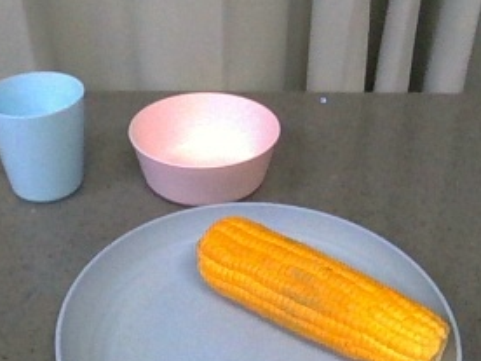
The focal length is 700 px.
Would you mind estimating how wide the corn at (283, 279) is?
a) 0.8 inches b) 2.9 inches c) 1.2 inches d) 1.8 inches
d
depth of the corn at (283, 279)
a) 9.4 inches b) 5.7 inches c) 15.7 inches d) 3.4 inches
c
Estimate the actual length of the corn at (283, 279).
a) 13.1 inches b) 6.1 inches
b
